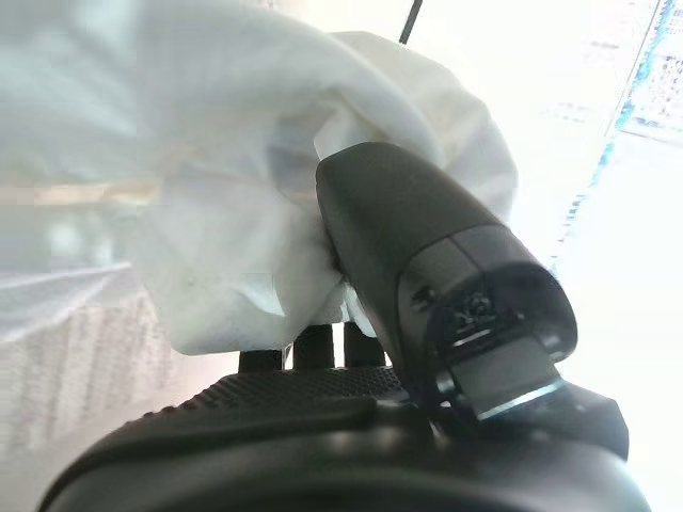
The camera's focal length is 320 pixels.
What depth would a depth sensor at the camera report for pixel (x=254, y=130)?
Around 0.10 m.

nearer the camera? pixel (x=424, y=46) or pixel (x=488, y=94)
Pixel (x=488, y=94) is closer to the camera.

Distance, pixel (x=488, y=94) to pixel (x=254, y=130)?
About 2.24 m, straight-line.

